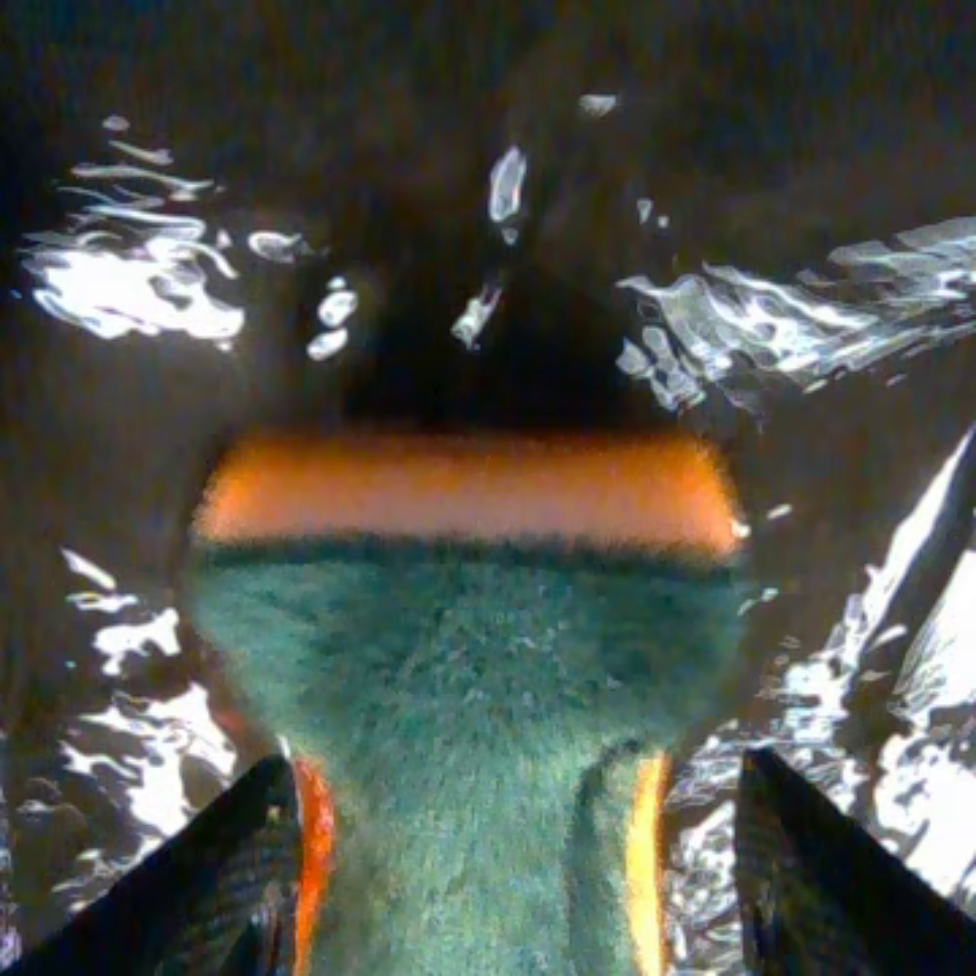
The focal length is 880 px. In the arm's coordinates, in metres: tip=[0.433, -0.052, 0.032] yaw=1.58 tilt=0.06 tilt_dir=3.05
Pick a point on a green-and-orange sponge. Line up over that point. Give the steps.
Green-and-orange sponge: at (470, 652)
Going straight down, the gripper lands at: (516, 800)
Error right in the image: about -0.005 m
Error up in the image: about 0.018 m
Image right, in the arm's axes = (cos(yaw), sin(yaw)) = (cos(1.58), sin(1.58)) = (-0.009, 1.000)
Image up, in the arm's axes = (-sin(yaw), cos(yaw)) = (-1.000, -0.009)
Move = error right * image right + error up * image up = -0.005 * (-0.009, 1.000) + 0.018 * (-1.000, -0.009) = (-0.018, -0.005) m
Goal = tip + move = (0.433, -0.052) + (-0.018, -0.005) = (0.415, -0.057) m
Length of the move = sqrt((-0.018)^2 + (-0.005)^2) = 0.019 m
Lined up before the move (within 0.02 m)? 0.019 < 0.02, so yes
